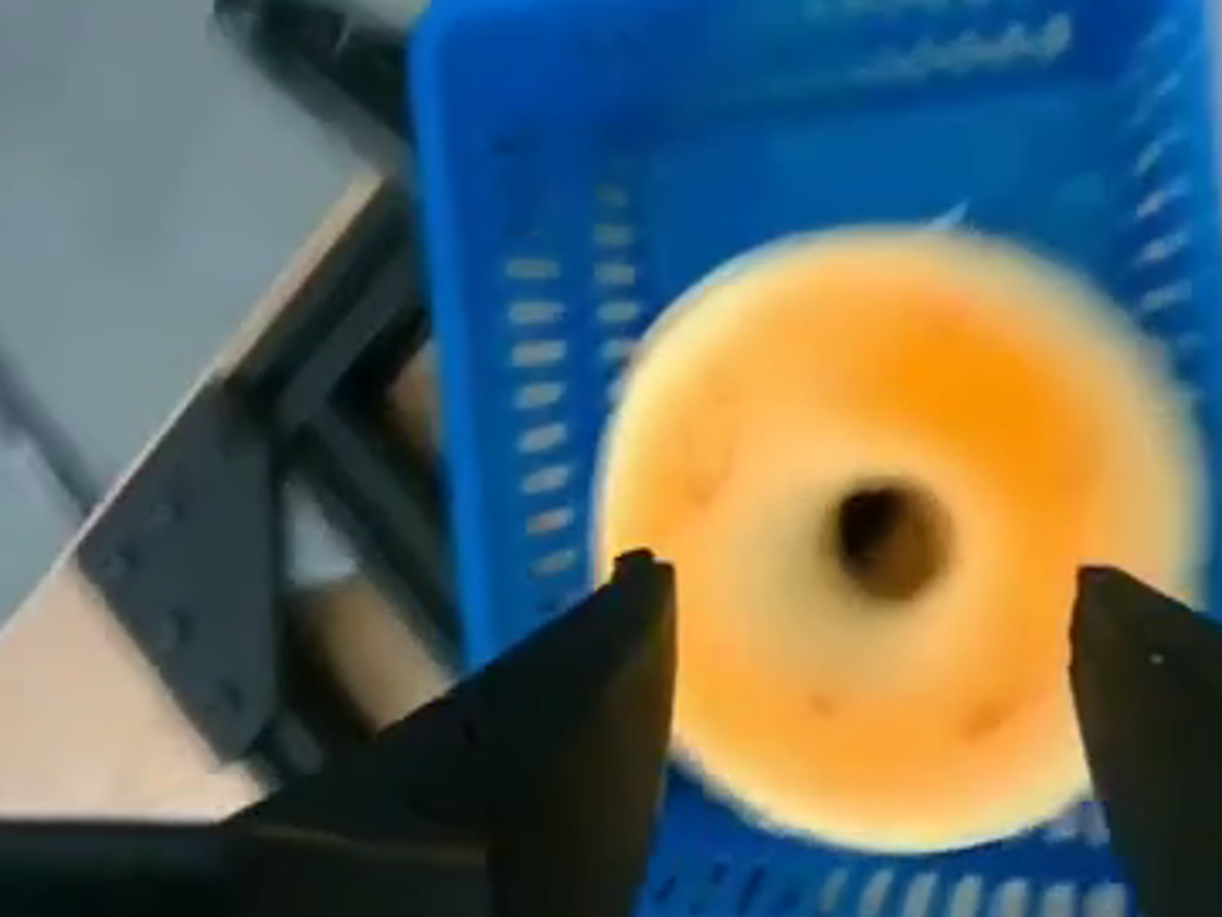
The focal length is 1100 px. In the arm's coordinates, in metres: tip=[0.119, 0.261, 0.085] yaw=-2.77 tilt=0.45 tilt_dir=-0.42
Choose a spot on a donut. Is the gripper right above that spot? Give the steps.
Donut: at (897, 443)
Where the gripper would land: (932, 558)
Error right in the picture ≈ -0.004 m
Error up in the picture ≈ 0.014 m
Picture right, in the arm's axes = (cos(yaw), sin(yaw)) = (cos(-2.77), sin(-2.77)) = (-0.932, -0.363)
Picture up, in the arm's axes = (-sin(yaw), cos(yaw)) = (0.363, -0.932)
Move = error right * picture right + error up * picture up = -0.004 * (-0.932, -0.363) + 0.014 * (0.363, -0.932) = (0.009, -0.012) m
Goal = tip + move = (0.119, 0.261) + (0.009, -0.012) = (0.128, 0.249) m
Length of the move = sqrt(0.009^2 + (-0.012)^2) = 0.015 m
Lined up (within 0.02 m)? 0.015 < 0.02, so yes
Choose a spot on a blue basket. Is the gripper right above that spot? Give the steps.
Blue basket: at (911, 56)
Where the gripper would land: (932, 558)
Error right in the picture ≈ -0.011 m
Error up in the picture ≈ 0.075 m
Picture right, in the arm's axes = (cos(yaw), sin(yaw)) = (cos(-2.77), sin(-2.77)) = (-0.932, -0.363)
Picture up, in the arm's axes = (-sin(yaw), cos(yaw)) = (0.363, -0.932)
Move = error right * picture right + error up * picture up = -0.011 * (-0.932, -0.363) + 0.075 * (0.363, -0.932) = (0.037, -0.066) m
Goal = tip + move = (0.119, 0.261) + (0.037, -0.066) = (0.156, 0.195) m
Length of the move = sqrt(0.037^2 + (-0.066)^2) = 0.076 m
Lined up (within 0.02 m)? 0.076 >= 0.02, so no
